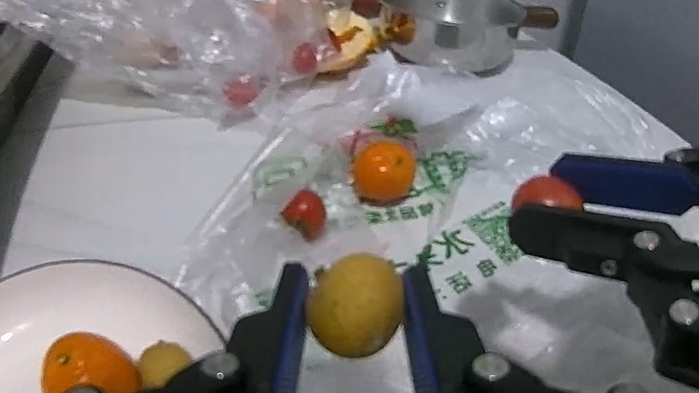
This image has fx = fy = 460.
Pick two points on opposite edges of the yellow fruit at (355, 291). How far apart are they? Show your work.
Actual size ≈ 2.7 cm
Endpoints: (355, 253), (355, 359)
Apparent size = 359 - 253 = 106 px
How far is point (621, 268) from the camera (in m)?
0.108
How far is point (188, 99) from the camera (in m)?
0.377
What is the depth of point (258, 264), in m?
0.241
